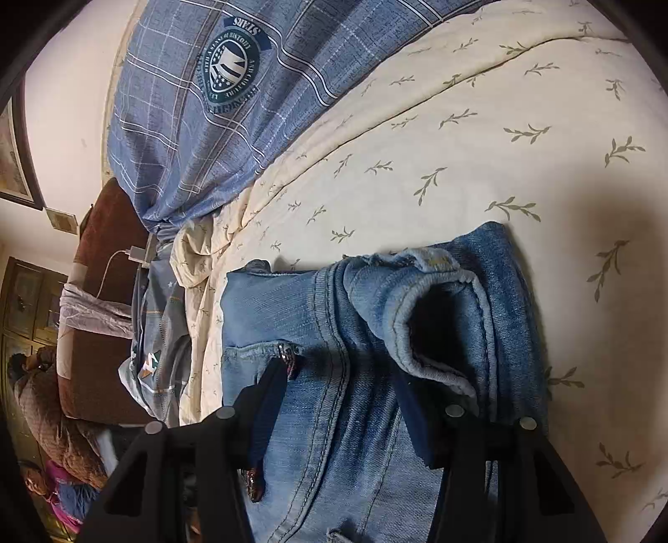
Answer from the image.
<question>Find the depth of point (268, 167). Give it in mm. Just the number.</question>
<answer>365</answer>
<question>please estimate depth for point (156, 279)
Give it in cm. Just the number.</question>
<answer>54.5</answer>
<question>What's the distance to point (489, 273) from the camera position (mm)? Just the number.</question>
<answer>94</answer>
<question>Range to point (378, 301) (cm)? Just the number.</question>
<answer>10.4</answer>
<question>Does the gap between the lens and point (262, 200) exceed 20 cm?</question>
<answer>Yep.</answer>
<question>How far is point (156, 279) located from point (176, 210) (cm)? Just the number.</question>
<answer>19.4</answer>
